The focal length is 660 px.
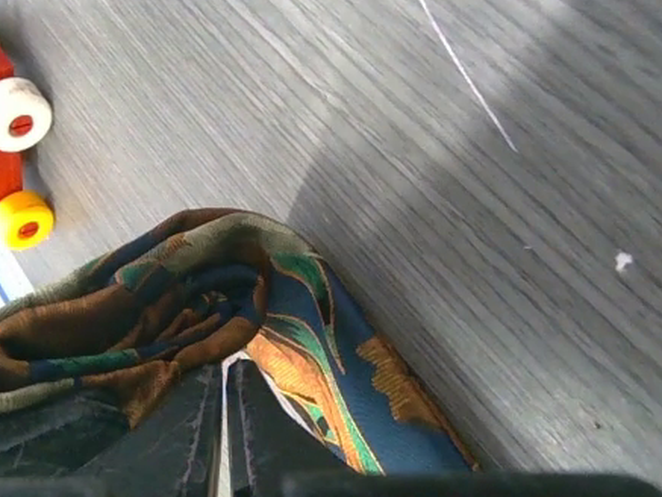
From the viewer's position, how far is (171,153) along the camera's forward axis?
18.9 cm

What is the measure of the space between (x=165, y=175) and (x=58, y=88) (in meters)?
0.07

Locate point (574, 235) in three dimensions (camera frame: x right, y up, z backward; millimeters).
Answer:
(37, 2, -107)

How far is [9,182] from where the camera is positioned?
0.904 feet

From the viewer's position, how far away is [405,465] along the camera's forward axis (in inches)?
5.41

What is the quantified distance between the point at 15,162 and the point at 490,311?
22.5 centimetres

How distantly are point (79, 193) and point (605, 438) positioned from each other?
0.21m

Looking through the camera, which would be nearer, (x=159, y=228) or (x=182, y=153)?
(x=159, y=228)

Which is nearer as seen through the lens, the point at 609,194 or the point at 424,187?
the point at 609,194

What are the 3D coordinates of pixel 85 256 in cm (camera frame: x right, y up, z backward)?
(-11.0, -0.4, -28.2)

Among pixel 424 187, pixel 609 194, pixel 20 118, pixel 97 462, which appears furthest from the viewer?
pixel 20 118

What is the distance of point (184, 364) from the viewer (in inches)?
4.78

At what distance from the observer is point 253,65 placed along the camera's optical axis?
0.15 m

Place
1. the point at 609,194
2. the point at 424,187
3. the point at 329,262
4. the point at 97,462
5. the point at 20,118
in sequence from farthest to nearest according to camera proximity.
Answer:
the point at 20,118 > the point at 329,262 > the point at 424,187 > the point at 609,194 > the point at 97,462

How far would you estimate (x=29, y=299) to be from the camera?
113 mm

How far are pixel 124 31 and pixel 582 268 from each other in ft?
0.46

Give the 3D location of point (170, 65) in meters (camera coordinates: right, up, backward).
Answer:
(-0.043, 0.048, -0.172)

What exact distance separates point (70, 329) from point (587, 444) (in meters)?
0.09

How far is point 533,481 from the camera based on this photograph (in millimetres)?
35

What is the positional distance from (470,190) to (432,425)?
0.174 ft

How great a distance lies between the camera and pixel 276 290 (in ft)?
0.47

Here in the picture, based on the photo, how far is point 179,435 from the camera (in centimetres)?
8.8
